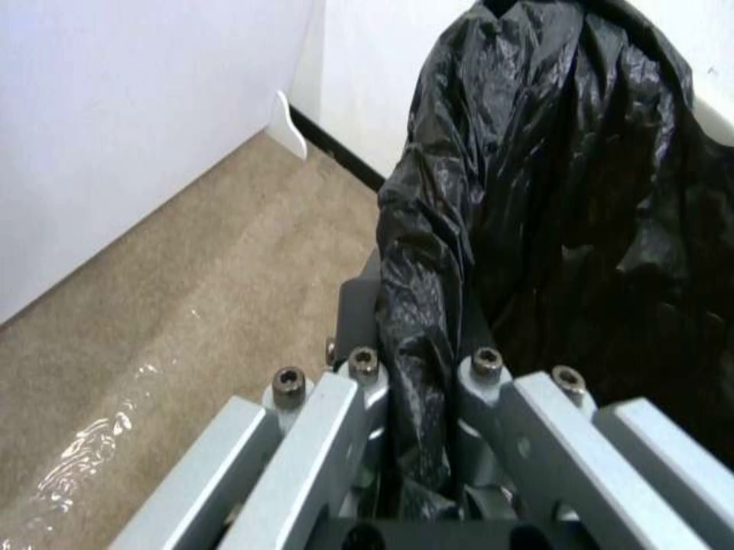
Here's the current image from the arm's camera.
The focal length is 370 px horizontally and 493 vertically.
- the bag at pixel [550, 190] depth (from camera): 7.8 inches.
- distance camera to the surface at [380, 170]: 47.8 inches.
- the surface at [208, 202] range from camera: 32.6 inches.
